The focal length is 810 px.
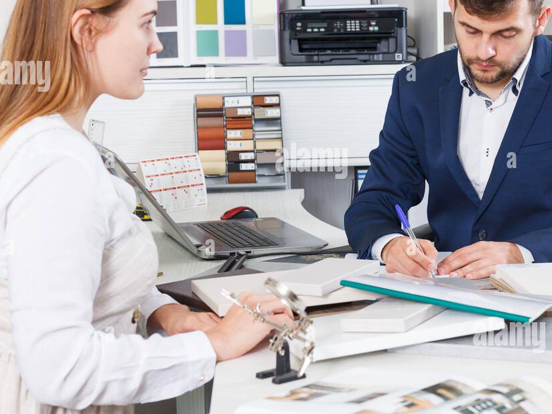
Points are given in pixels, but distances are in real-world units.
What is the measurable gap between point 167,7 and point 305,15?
1.78 ft

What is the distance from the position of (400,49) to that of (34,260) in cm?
241

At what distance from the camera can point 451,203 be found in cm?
186

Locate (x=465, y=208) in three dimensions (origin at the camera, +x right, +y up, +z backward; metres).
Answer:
(0.43, 0.00, -1.84)

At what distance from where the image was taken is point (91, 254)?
0.92 meters

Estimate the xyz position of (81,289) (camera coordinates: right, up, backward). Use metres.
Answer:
(-0.21, -0.09, -0.90)

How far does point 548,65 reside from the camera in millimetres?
1787

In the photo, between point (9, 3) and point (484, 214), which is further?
point (9, 3)

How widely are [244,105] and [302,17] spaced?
45 centimetres

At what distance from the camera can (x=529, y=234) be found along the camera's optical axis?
5.05 ft

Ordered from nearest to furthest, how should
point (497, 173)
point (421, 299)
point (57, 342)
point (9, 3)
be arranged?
point (57, 342)
point (421, 299)
point (497, 173)
point (9, 3)

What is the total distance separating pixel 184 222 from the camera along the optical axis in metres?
2.16

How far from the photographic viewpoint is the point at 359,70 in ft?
9.98

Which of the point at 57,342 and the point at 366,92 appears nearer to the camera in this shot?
the point at 57,342

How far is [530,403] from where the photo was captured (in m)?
0.78

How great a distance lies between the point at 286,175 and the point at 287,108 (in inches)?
12.0

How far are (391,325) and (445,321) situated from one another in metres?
0.07

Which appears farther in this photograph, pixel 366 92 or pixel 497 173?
pixel 366 92

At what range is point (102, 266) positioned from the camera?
1.02 meters

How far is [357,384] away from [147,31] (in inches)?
22.0

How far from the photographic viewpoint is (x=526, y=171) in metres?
1.74

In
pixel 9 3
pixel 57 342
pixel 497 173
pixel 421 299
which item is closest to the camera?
pixel 57 342

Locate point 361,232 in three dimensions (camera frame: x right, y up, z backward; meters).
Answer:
(0.18, -0.05, -1.67)
